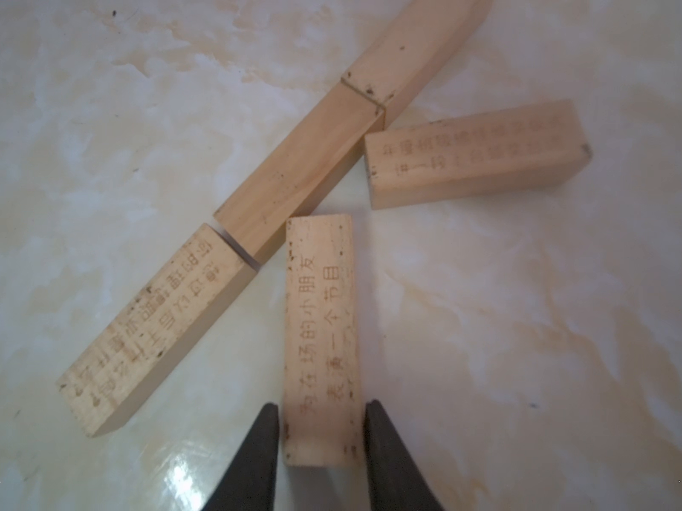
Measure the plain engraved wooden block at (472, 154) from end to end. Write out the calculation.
Real size ≈ 7.6 cm
Opposite edges: (367, 169), (586, 139)
Size in pixels = √((586 − 367)² + (169 − 139)²) = 221 px
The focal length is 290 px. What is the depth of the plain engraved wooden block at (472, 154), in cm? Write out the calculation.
Distance from the camera = focal length × real size ÷ size in pixels = 290 × 7.6 ÷ 221 = 10.0 cm
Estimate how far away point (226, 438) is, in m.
0.103
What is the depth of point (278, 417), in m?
0.092
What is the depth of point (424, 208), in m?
0.116
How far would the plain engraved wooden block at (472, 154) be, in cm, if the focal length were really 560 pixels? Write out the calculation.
Distance from the camera = focal length × real size ÷ size in pixels = 560 × 7.6 ÷ 221 = 19.3 cm
